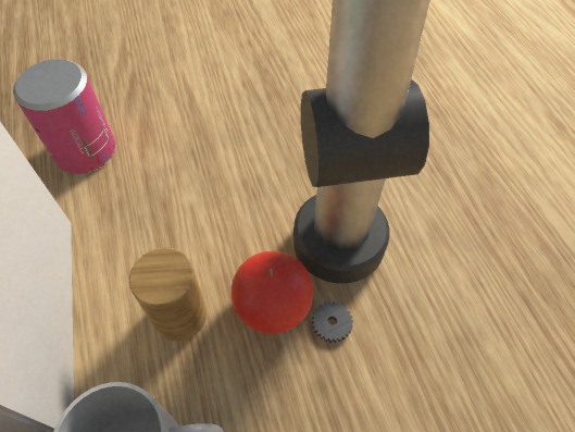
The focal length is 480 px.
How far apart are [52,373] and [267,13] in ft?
1.867

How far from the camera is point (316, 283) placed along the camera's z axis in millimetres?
486

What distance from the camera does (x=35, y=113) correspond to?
1.552ft

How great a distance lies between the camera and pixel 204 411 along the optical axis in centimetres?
41.8

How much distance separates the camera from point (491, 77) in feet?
2.129

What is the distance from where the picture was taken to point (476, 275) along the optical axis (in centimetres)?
49.2

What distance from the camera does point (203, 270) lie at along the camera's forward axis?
0.492 m

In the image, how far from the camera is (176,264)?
1.306 ft

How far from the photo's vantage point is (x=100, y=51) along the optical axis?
2.219ft

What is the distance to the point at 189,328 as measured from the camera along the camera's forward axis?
0.436 m

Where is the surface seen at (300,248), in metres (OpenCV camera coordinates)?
(0.012, 0.032, 0.471)

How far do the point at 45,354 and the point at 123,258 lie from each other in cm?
13.7

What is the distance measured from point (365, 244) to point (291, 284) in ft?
0.318

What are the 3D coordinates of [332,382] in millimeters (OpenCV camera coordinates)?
(40, 149, 433)

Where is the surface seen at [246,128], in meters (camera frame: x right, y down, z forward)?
(-0.051, -0.107, 0.598)
